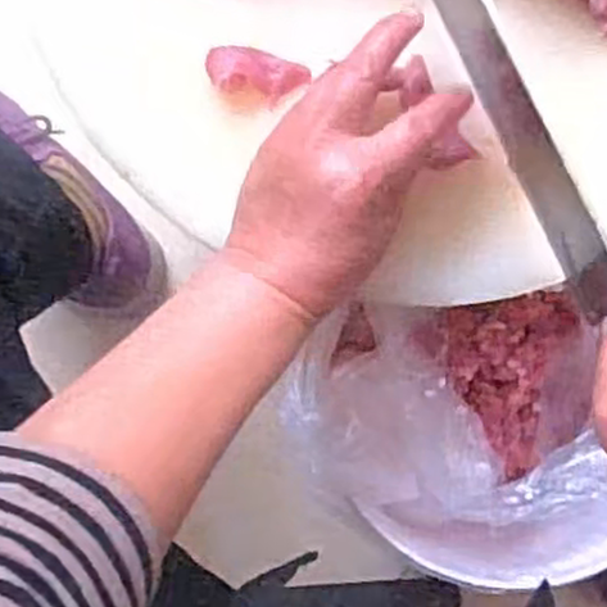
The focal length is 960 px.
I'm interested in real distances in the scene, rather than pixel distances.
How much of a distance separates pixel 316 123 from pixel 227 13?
0.098 metres

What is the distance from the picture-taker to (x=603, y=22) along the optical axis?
1.578ft

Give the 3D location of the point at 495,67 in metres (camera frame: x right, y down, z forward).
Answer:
(0.099, -0.122, 0.482)

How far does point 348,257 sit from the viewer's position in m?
0.430

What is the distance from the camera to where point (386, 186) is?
1.378 feet

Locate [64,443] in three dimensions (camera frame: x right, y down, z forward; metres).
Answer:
(-0.081, 0.048, 0.343)

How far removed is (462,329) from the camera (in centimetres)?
63.0

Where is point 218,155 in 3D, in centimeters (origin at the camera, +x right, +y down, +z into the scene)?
(-4.1, -7.4, 48.3)

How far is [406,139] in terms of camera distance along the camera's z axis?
1.377 feet

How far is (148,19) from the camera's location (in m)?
0.477

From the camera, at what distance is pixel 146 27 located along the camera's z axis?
47.7 centimetres

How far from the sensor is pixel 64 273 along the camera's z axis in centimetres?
61.1

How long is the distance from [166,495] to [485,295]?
0.668 ft

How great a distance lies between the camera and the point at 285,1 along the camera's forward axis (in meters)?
0.485
